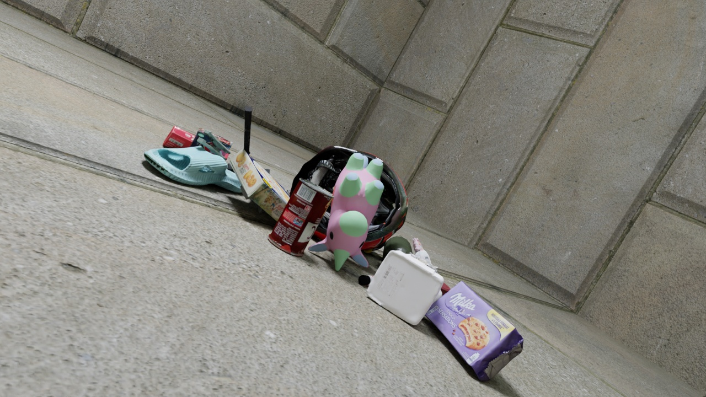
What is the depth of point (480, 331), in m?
0.824
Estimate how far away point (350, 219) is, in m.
0.915
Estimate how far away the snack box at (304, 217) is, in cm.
89.2
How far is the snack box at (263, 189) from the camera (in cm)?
100.8
